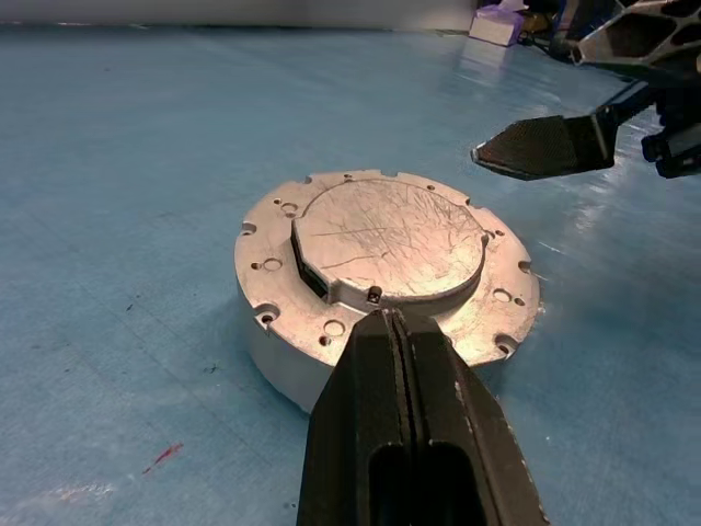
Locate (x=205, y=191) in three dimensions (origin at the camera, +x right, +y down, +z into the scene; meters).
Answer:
(-0.074, -0.040, 0.220)

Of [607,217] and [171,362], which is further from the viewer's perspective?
[607,217]

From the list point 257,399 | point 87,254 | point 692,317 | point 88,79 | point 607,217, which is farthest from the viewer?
point 88,79

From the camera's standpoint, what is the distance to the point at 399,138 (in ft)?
1.089

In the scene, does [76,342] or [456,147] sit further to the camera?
[456,147]

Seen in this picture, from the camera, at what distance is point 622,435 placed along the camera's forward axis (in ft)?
0.450

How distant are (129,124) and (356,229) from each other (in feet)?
0.705

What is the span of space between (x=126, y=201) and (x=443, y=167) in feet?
0.653

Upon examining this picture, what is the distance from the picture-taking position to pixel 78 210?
18.9cm

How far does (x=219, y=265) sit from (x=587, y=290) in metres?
0.167

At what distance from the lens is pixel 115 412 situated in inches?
4.58

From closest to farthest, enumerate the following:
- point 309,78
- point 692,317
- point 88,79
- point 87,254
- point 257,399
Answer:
point 257,399 < point 87,254 < point 692,317 < point 88,79 < point 309,78

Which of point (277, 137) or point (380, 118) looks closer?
point (277, 137)

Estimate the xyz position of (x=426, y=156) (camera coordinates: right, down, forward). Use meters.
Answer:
(0.055, -0.081, 0.311)

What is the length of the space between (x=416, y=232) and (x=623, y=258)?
0.163 meters

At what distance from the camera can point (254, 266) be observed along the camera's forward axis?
4.89 inches

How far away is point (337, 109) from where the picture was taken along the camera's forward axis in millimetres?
364

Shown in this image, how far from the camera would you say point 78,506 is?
0.097 metres

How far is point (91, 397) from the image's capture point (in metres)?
0.119

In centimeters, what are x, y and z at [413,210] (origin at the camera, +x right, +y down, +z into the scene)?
(2.1, -1.9, 14.4)

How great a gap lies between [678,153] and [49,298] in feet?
0.792

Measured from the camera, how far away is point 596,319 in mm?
185

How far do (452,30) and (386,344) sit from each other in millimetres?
953
